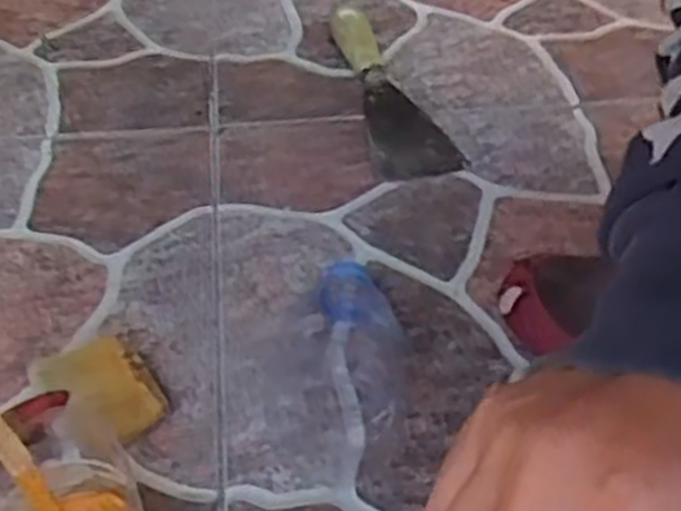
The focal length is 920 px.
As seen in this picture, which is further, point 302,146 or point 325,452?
point 302,146

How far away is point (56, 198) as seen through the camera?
0.629m

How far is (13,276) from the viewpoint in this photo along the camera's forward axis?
578 millimetres

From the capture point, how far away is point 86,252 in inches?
23.36

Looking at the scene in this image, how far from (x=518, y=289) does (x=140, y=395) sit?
21.9cm

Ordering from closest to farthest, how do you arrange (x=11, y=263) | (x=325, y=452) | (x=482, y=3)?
(x=325, y=452) → (x=11, y=263) → (x=482, y=3)

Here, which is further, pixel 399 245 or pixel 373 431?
pixel 399 245

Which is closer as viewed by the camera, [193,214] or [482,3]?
[193,214]

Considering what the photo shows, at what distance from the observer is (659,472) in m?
0.202

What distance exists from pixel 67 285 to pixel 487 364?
0.864 ft

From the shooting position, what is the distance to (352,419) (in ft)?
1.654

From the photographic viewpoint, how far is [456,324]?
1.835 feet

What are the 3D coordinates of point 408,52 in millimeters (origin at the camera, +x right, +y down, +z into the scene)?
(56, -169, 765)

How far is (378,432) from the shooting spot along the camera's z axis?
49.8 cm

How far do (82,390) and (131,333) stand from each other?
56mm

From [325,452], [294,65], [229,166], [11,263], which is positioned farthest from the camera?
[294,65]

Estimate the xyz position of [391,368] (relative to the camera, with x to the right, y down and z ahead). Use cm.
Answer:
(2.9, 6.4, 53.1)

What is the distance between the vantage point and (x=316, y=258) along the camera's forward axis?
1.947 ft

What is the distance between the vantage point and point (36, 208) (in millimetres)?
625

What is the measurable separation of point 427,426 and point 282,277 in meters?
0.136

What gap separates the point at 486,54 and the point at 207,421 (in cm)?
40.9

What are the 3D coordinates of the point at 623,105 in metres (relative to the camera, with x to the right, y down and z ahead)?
(0.214, -0.115, 0.717)

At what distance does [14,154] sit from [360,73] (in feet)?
0.903
